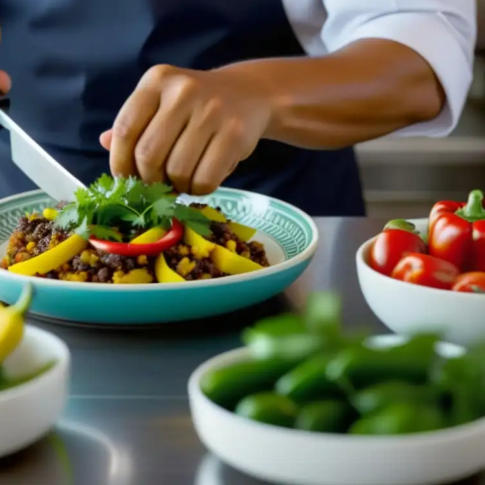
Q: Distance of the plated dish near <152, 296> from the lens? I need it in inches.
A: 40.8 inches
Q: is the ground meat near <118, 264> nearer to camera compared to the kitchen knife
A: yes
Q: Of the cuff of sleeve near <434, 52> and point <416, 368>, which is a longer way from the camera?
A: the cuff of sleeve near <434, 52>
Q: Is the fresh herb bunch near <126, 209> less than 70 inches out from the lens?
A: yes
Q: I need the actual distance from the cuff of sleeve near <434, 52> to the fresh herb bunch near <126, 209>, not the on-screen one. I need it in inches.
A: 19.5 inches
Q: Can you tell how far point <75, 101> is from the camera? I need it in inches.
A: 62.8 inches
